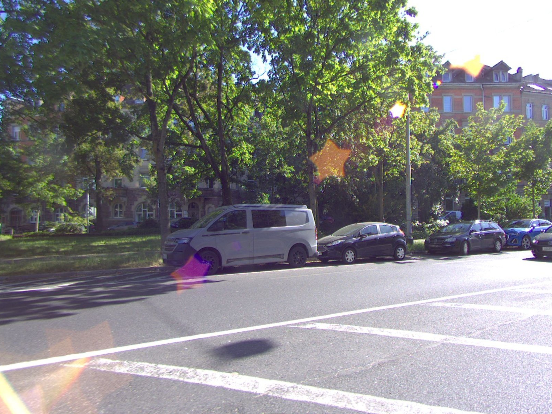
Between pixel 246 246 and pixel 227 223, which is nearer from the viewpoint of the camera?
pixel 246 246

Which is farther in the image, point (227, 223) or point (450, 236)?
point (450, 236)

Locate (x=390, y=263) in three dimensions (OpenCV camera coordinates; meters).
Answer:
(3.75, 1.79, 11.15)

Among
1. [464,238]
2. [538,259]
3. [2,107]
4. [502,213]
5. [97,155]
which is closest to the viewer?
[538,259]

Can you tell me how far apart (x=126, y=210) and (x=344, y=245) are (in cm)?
3759

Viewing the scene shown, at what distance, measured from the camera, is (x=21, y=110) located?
16744mm

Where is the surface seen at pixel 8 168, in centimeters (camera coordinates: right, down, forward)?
(-2790, -380, 3546)

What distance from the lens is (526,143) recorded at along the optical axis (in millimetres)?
22036

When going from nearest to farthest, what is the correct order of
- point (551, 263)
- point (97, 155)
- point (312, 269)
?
1. point (312, 269)
2. point (551, 263)
3. point (97, 155)

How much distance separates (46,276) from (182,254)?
4.02 m

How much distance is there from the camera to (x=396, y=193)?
26.7 m

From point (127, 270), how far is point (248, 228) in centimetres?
400

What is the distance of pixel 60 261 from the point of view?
10.3m

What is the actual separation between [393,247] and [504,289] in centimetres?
640

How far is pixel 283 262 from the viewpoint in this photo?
40.6 feet

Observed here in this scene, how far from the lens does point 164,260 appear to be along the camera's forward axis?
977cm

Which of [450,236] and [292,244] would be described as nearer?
[292,244]

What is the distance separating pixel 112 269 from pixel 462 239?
13898 mm

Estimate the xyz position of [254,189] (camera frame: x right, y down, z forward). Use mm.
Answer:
(-2462, -1915, 39591)

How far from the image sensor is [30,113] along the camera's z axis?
14.2 meters

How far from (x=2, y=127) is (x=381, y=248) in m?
15.6

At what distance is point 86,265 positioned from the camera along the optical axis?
34.1 feet

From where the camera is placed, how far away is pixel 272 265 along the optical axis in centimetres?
1115
